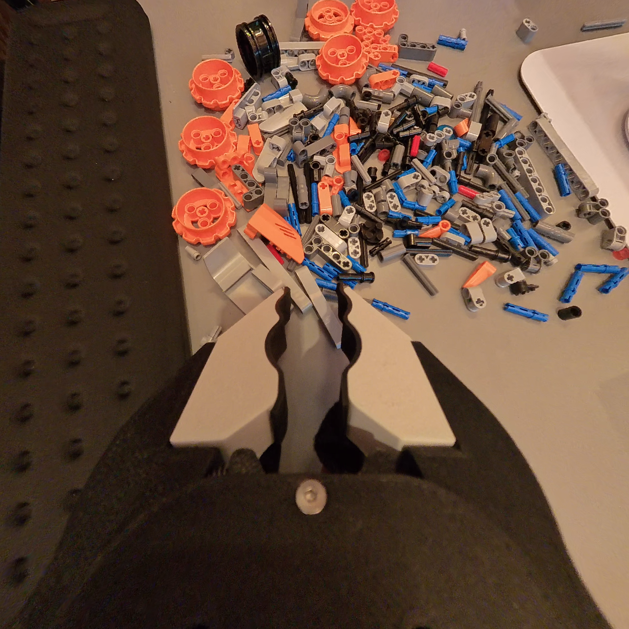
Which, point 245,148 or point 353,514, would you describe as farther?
point 245,148

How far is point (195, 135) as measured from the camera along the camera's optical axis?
18.6 centimetres

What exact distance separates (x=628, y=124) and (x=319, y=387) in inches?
11.56

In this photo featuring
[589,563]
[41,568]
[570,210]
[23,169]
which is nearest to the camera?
[41,568]

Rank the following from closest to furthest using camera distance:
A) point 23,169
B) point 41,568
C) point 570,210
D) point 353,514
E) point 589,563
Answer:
point 353,514 → point 41,568 → point 589,563 → point 23,169 → point 570,210

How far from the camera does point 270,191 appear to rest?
176 mm

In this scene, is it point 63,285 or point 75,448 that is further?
point 63,285

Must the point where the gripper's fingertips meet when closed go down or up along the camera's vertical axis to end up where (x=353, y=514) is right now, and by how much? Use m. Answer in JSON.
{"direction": "down", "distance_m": 0.050}

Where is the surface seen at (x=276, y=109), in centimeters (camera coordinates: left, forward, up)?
(2.8, 20.0, 15.6)

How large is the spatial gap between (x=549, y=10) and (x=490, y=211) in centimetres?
23.1

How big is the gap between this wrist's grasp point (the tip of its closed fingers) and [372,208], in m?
0.076

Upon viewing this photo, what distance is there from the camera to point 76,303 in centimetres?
14.2

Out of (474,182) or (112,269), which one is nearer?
(112,269)

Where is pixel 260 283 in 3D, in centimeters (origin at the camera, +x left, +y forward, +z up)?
(3.4, 16.3, 1.9)

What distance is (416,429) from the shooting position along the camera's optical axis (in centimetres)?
6.5

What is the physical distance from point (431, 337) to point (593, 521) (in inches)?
4.75

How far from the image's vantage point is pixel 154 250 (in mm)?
156

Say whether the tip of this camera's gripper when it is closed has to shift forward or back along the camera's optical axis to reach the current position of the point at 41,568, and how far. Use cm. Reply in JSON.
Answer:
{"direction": "back", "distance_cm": 4.1}

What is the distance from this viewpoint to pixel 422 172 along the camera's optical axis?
7.15 inches

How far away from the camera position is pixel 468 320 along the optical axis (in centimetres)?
16.4

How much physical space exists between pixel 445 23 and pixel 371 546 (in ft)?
1.191

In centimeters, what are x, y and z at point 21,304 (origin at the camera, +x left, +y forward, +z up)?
(15.7, 14.1, 0.5)

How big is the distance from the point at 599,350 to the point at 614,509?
0.278ft

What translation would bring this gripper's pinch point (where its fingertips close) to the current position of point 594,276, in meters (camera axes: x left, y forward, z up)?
(-0.182, 0.019, 0.010)

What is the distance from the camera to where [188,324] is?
0.523ft

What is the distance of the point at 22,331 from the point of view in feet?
0.450

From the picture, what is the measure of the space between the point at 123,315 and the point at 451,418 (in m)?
0.158
